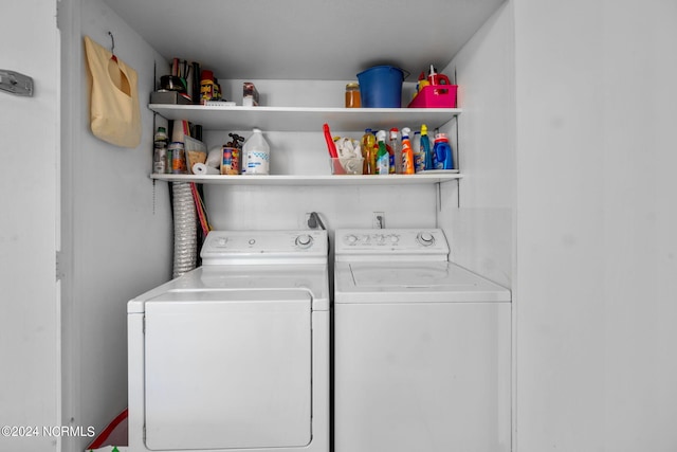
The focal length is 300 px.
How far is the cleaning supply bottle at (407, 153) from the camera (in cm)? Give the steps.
Endpoints: (407, 127), (408, 174)
True size ≈ 27.8 cm
Size in the image = √((408 − 407)² + (174 − 127)²) = 47 px
Depth = focal length × true size ÷ size in the image = 300 × 27.8 ÷ 47 = 177.4 cm
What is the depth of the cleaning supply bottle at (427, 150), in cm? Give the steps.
Endpoints: (425, 124), (427, 170)
True size ≈ 27.4 cm
Size in the image = √((427 − 425)² + (170 − 124)²) = 46 px
Depth = focal length × true size ÷ size in the image = 300 × 27.4 ÷ 46 = 178.7 cm
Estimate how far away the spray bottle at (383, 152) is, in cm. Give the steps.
Endpoints: (382, 130), (382, 174)
True size ≈ 26.1 cm
Size in the image = 174 − 130 = 44 px
Depth = focal length × true size ÷ size in the image = 300 × 26.1 ÷ 44 = 178.0 cm
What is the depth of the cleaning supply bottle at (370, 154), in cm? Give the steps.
Endpoints: (368, 128), (368, 174)
True size ≈ 27.7 cm
Size in the image = 174 − 128 = 46 px
Depth = focal length × true size ÷ size in the image = 300 × 27.7 ÷ 46 = 180.7 cm
